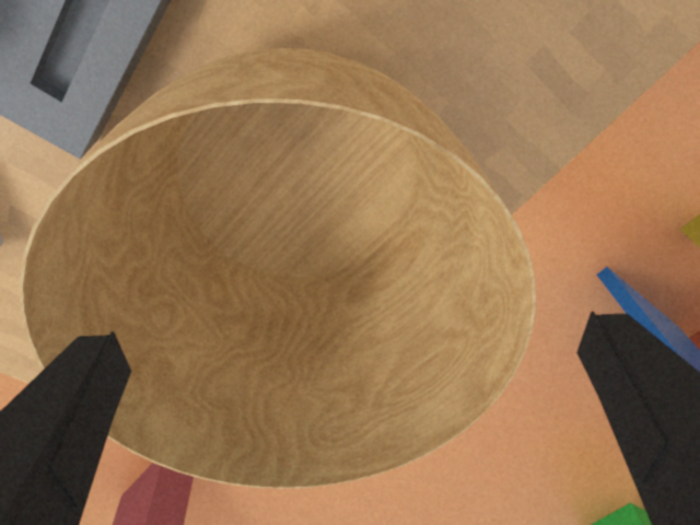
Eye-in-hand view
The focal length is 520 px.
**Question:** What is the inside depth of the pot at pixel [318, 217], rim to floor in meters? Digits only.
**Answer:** 0.18

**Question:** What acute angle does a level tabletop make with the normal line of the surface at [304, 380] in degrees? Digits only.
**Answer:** 7

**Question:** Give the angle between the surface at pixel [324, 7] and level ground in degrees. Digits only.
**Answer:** 0

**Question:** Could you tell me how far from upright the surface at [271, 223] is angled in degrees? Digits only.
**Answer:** 90

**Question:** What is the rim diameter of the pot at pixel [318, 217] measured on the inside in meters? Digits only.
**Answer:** 0.23

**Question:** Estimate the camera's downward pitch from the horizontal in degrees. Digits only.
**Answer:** 55

